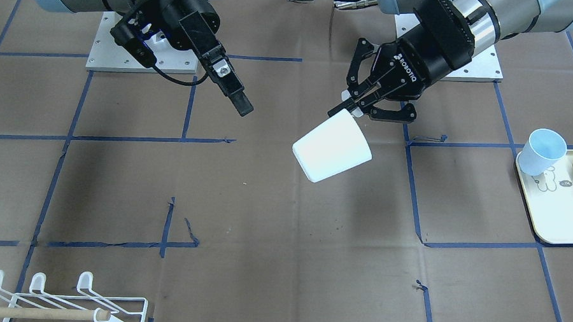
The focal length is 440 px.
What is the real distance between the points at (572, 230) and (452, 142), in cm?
29.9
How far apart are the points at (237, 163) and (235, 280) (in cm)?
25.4
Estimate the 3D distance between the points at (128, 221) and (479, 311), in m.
0.68
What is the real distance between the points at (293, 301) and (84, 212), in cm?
44.7
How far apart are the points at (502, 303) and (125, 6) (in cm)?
81.9
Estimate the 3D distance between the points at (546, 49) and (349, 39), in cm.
51.6
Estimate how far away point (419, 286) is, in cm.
82.4
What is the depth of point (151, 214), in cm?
87.0
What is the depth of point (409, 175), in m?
0.94
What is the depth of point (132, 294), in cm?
79.2
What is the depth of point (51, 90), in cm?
100.8
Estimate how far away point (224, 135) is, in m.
0.97
